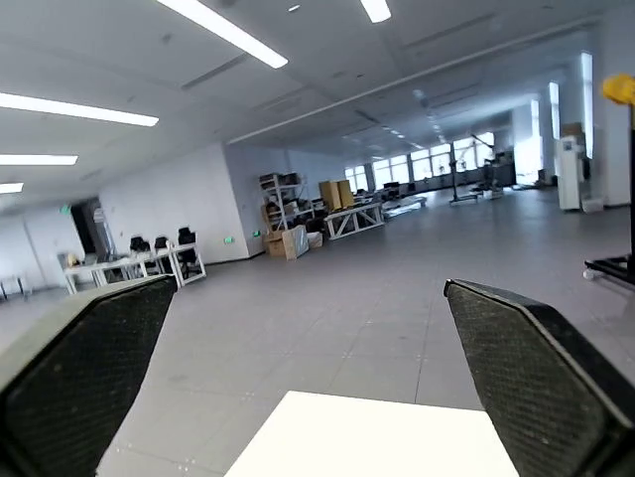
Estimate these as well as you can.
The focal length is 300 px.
Depth check: is pixel (363,458) in front of pixel (290,397) from the camera's point of view? Yes or no?
=> yes
what is distance of pixel (509,362) to the camera
No need to be exact.
=> approximately 7 centimeters
Let me know the depth of pixel (119,365). No need to be exact.
=> approximately 7 centimeters
If I'm looking through this camera, how far away is pixel (316,451)? No need to be exact.
=> approximately 44 centimeters
I want to know how far pixel (503,346) is from pixel (363,458). No need to be exact.
=> approximately 42 centimeters
